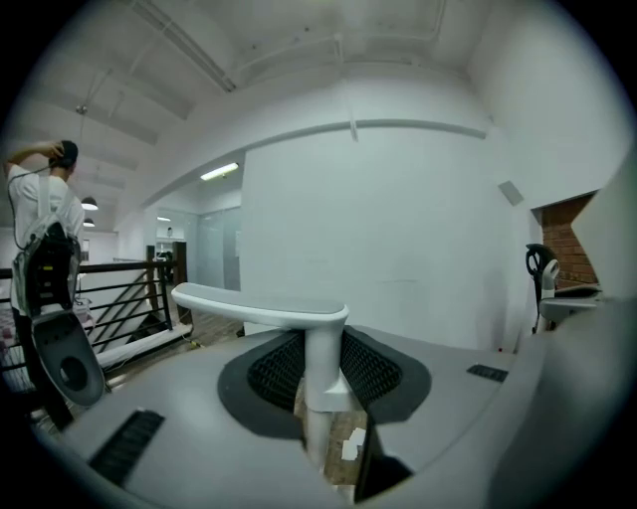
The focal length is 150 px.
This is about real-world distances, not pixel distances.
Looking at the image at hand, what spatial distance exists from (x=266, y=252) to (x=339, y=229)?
603mm

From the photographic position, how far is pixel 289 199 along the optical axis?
1115 millimetres

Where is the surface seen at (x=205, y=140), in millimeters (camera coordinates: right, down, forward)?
(-1397, -1384, 1296)

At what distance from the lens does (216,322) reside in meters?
1.929

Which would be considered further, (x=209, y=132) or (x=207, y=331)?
(x=207, y=331)

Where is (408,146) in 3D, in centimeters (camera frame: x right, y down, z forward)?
(67.7, -83.1, 91.4)

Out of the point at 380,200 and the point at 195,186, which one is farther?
the point at 195,186

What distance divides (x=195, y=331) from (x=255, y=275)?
1.520 metres

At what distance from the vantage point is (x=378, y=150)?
964mm

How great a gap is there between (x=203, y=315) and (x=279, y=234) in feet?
7.459

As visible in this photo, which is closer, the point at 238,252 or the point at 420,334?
the point at 420,334

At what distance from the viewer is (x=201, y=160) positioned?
50.97 inches

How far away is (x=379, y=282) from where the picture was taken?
980 mm

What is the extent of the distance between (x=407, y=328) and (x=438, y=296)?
0.318 meters

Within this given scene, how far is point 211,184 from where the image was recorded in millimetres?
3319

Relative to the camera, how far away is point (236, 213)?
10.902 ft

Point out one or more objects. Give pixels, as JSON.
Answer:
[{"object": "person", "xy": [66, 204]}, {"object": "white dustpan handle", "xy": [262, 304]}]

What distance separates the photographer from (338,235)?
103.7cm
